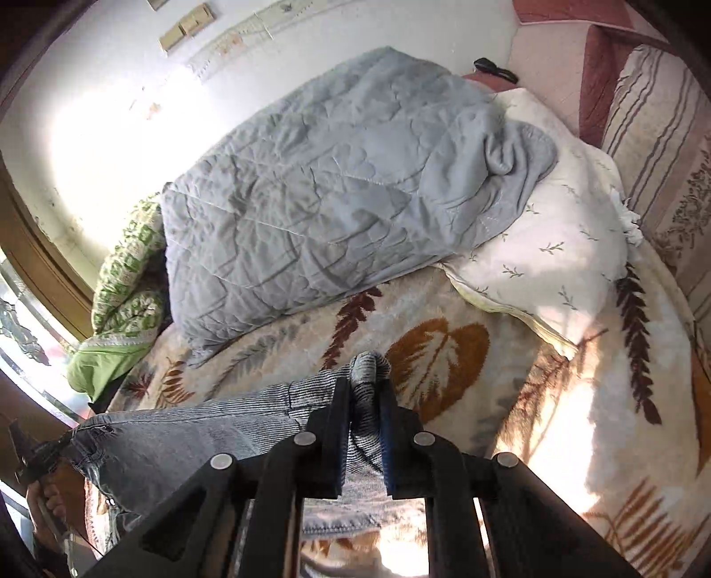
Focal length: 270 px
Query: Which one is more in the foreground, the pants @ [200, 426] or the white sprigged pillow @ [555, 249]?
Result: Closer: the pants
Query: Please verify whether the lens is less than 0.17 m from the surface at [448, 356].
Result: No.
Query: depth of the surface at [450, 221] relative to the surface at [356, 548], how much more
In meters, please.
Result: I'd say 0.077 m.
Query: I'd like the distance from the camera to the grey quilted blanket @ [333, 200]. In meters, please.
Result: Depth: 0.285 m.
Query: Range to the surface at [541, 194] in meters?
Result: Looks like 0.219 m.
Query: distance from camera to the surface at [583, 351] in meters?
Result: 0.198 m or so.
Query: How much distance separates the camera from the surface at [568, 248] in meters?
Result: Approximately 0.199 m.
